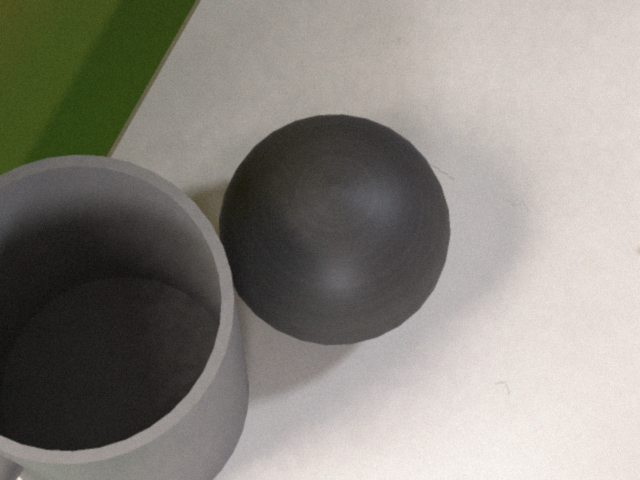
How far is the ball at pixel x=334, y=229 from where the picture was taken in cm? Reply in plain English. Roughly 41.4 cm.
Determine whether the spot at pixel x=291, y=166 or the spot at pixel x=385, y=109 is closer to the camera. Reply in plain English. The spot at pixel x=291, y=166 is in front.
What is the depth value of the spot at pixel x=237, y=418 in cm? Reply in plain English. Around 43.9 cm.
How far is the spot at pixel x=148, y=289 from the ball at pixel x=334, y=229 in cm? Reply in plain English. approx 8.3 cm
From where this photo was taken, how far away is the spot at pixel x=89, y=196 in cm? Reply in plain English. The spot at pixel x=89, y=196 sits about 40.3 cm away.
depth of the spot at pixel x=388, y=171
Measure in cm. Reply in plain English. 42.2 cm from the camera.
